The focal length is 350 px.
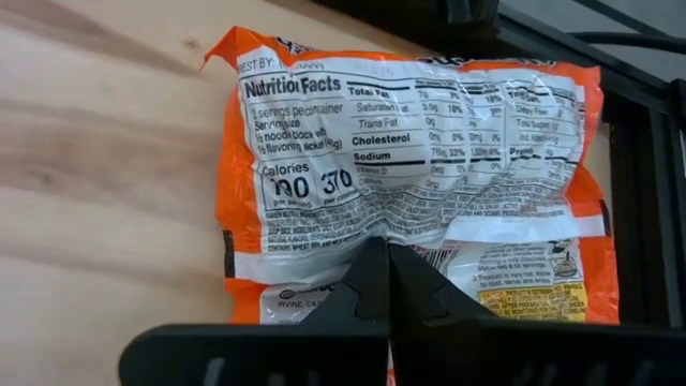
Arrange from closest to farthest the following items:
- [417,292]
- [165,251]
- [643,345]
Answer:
[643,345], [417,292], [165,251]

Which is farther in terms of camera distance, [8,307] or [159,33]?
[159,33]

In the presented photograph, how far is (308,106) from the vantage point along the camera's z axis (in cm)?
9.0

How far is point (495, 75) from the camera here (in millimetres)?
103

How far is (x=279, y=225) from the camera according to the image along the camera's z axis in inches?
3.69

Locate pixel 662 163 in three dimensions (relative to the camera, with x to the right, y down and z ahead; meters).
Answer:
(0.148, -0.015, 0.161)

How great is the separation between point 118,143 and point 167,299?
0.148 ft

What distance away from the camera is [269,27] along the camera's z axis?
118 mm

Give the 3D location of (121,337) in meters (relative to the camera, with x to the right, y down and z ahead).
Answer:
(-0.058, 0.036, 0.089)

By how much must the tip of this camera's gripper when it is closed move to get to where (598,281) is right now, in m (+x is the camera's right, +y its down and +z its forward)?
(0.072, 0.009, 0.003)

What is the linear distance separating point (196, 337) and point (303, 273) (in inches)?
2.50

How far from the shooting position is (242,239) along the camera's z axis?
9.4cm

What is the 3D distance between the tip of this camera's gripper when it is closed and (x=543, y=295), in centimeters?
5.4

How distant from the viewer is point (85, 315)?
0.283 feet

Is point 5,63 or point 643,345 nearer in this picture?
point 643,345

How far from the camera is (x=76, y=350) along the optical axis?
85 mm

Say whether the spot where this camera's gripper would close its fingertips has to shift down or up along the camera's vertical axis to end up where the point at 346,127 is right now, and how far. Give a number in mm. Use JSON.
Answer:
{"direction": "up", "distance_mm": 36}

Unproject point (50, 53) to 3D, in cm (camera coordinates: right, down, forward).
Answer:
(-8.0, -3.9, 9.4)

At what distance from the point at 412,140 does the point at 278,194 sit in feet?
0.13

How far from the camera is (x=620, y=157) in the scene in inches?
6.65

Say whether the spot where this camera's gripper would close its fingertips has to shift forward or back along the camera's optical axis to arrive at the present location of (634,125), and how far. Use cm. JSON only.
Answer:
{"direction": "forward", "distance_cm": 6.0}

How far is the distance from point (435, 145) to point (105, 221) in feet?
0.30

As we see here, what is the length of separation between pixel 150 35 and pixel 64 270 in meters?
0.07

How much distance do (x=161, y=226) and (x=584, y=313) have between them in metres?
0.13

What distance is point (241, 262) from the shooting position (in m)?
0.09

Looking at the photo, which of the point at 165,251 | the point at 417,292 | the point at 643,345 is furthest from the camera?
the point at 165,251
